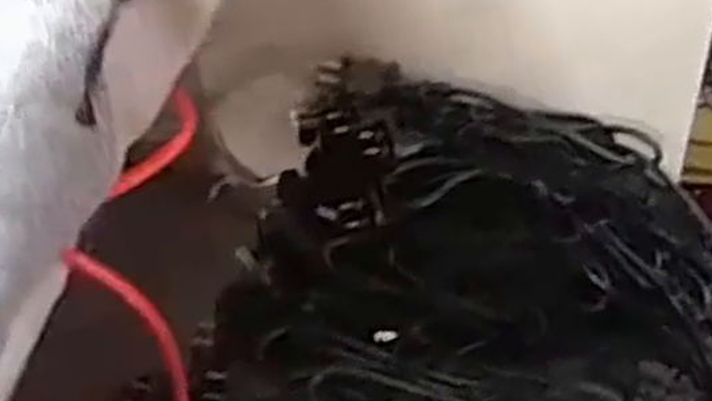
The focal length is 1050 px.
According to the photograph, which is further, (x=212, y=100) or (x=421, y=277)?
(x=212, y=100)

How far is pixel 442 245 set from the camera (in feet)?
2.211

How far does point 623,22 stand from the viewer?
0.680 metres

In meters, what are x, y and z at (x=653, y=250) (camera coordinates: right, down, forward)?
(0.200, 0.033, 0.696)

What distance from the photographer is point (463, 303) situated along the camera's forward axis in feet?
2.164

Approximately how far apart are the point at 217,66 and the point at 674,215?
1.148 feet

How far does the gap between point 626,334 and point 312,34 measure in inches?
12.05

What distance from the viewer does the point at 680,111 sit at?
0.693m

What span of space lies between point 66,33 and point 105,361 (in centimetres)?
44.0

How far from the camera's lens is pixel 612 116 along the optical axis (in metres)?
0.710

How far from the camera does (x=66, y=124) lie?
29.2 centimetres

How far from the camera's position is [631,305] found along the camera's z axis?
0.654 metres

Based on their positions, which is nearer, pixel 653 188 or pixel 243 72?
pixel 653 188

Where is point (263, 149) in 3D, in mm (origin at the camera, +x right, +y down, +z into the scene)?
(-71, -39, 819)

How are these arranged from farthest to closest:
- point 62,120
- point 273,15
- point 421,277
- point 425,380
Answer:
1. point 273,15
2. point 421,277
3. point 425,380
4. point 62,120

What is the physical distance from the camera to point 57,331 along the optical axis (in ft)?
2.290

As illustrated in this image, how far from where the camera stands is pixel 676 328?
646mm

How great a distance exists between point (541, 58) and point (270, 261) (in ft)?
0.749

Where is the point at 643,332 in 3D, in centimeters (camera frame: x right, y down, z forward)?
(18.2, 8.3, 65.1)

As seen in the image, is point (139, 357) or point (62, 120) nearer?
point (62, 120)

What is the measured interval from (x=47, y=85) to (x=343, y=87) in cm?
42.3

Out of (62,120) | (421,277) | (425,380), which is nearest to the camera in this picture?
(62,120)

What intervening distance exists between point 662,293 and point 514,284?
9.3 cm
